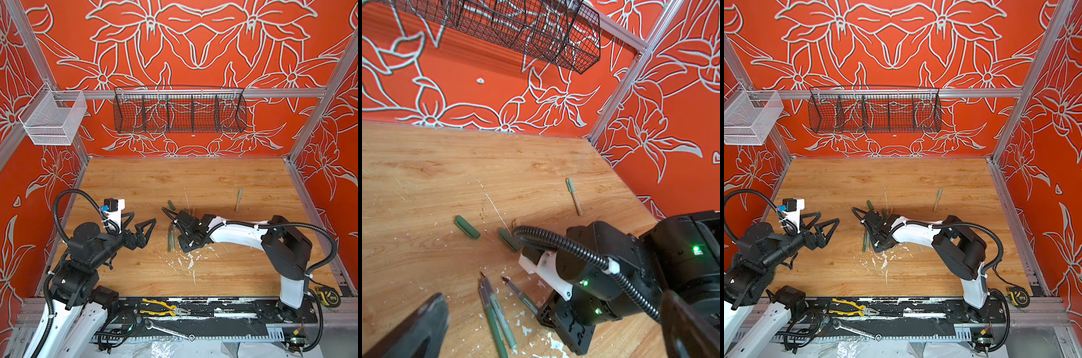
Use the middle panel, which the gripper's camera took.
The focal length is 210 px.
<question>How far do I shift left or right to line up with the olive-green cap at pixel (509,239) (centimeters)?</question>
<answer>From here, 8.1cm left.</answer>
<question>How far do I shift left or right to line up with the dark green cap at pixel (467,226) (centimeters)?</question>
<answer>From here, 15.8cm left.</answer>
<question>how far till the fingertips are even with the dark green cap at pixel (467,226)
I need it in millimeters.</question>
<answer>It's 270mm.</answer>
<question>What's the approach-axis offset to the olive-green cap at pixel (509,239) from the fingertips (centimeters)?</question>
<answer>Close to 28.1cm.</answer>
